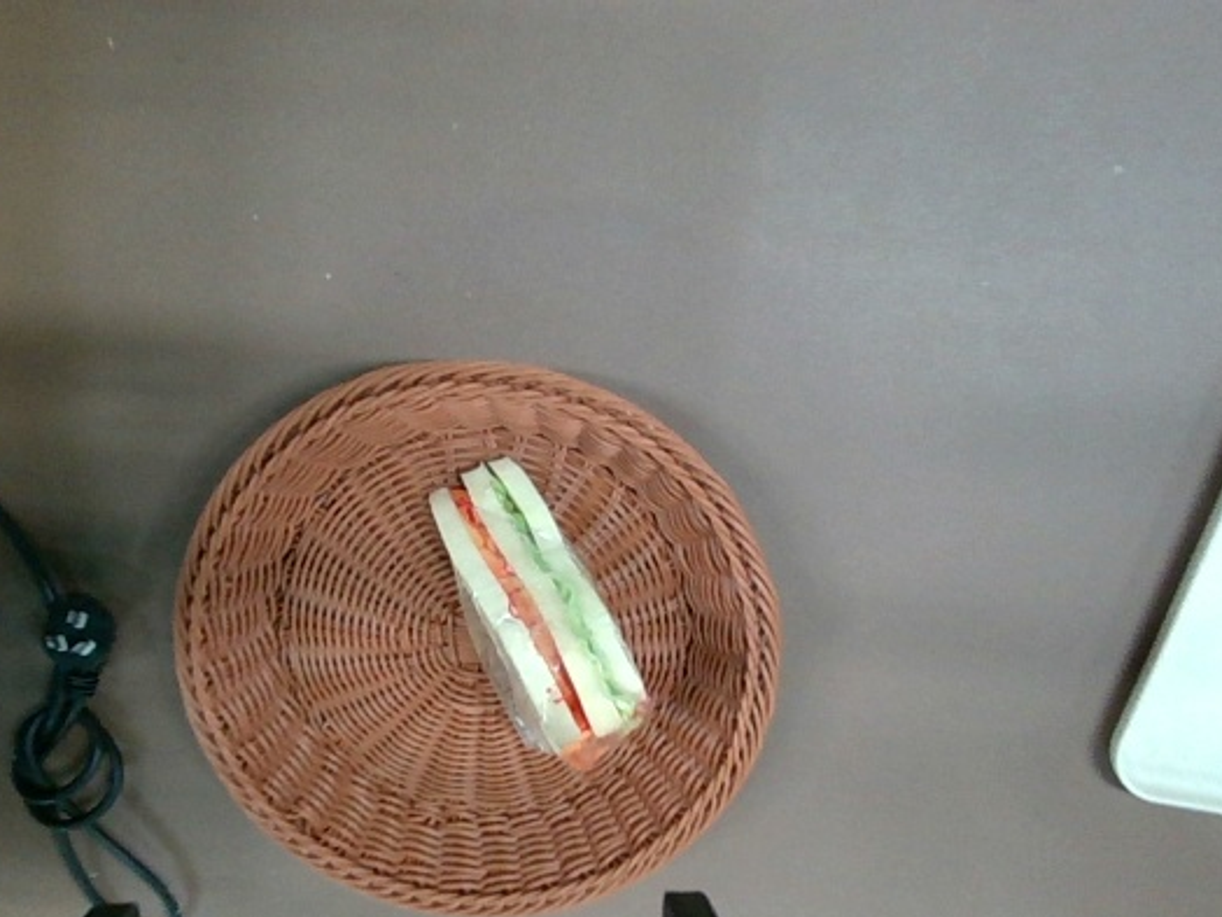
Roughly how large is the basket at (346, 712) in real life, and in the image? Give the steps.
Actual span ≈ 29.2 cm
Edges: (177, 614), (777, 664)
Span in the image = √((777 − 177)² + (664 − 614)²) = 602 px
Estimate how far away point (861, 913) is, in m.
0.547
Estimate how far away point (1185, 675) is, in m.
0.488
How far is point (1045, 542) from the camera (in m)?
0.471
